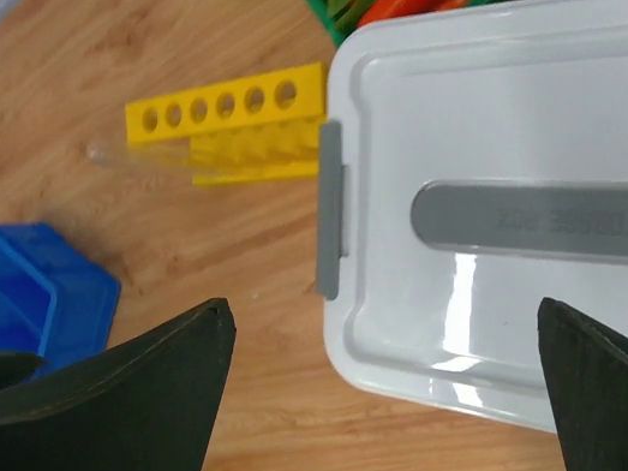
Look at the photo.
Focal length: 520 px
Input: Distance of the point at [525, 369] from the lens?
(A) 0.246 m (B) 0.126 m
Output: (A) 0.246 m
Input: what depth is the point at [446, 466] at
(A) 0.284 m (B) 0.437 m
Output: (B) 0.437 m
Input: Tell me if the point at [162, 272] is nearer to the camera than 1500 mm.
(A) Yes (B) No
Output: (A) Yes
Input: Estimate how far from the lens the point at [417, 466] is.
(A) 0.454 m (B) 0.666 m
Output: (A) 0.454 m
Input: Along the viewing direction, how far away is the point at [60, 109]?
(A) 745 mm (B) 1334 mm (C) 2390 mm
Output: (A) 745 mm
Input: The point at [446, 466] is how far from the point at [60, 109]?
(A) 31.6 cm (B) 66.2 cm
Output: (B) 66.2 cm
